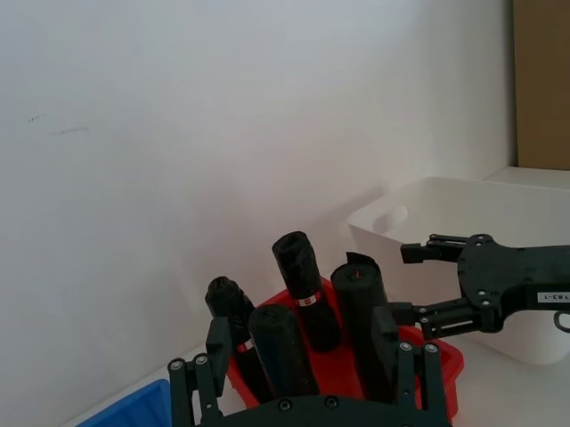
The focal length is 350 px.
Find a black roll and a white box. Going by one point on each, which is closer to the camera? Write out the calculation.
Black roll: at (294, 253), depth ≈ 39.1 cm
White box: at (521, 215), depth ≈ 48.5 cm
Compare the depths: 39.1 < 48.5
Closer to the camera: black roll
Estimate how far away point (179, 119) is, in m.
0.471
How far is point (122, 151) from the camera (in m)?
0.445
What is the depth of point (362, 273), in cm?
31.0
